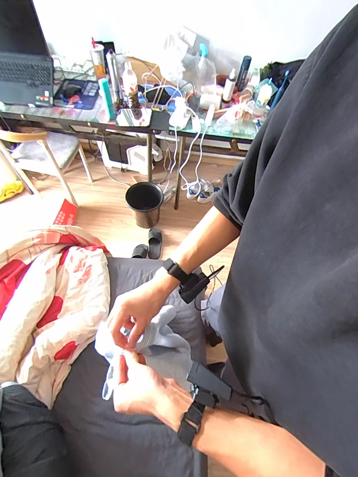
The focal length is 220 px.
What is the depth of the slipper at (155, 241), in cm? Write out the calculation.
Edge pixels: (155, 227), (154, 259)
True size across the view ≈ 23.9 cm
Size in pixels = √((155 - 154)² + (259 - 227)²) = 32 px
Depth = focal length · true size / size in pixels = 220 · 23.9 / 32 = 164.3 cm
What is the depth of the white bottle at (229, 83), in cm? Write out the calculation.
Edge pixels: (234, 68), (225, 102)
True size across the view ≈ 21.2 cm
Size in pixels = √((234 - 225)² + (102 - 68)²) = 35 px
Depth = focal length · true size / size in pixels = 220 · 21.2 / 35 = 133.3 cm
